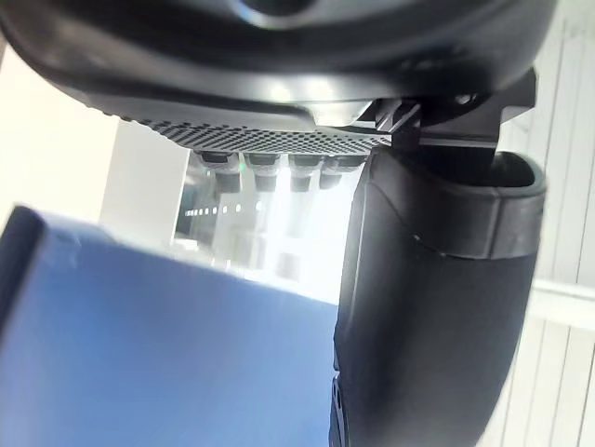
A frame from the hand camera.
Less than 20 cm from the camera: is that where the spot at (40,358) is? True or false?
true
camera to the spot at (333,431) distance pls
It's about 9.4 cm away.
how far apart the spot at (25,360) and the spot at (333,431)
approx 10.5 cm
I need the actual distance from the spot at (40,358) to the spot at (373,380), not the on-screen one.
~11.2 cm
The spot at (8,421) — depth?
Depth: 8.7 cm.
